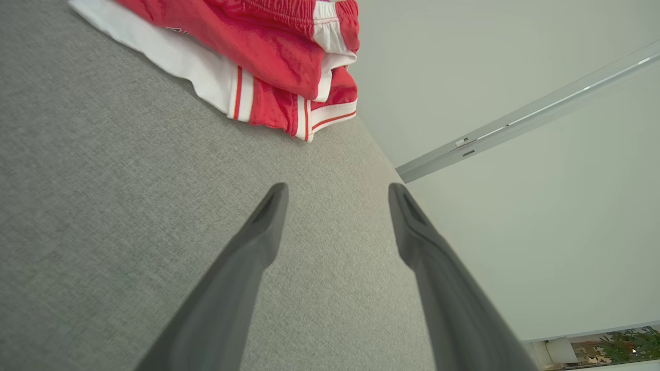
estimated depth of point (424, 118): 30 inches
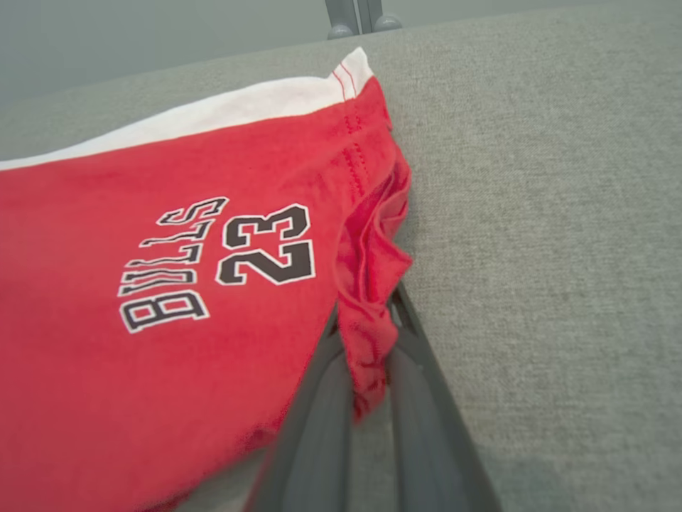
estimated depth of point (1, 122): 10 inches
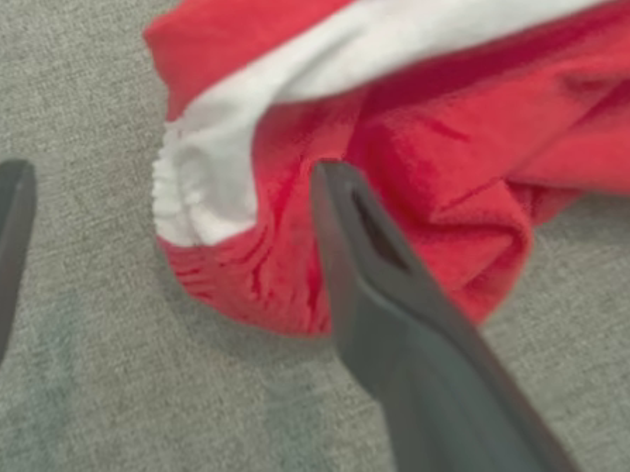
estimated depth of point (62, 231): 6 inches
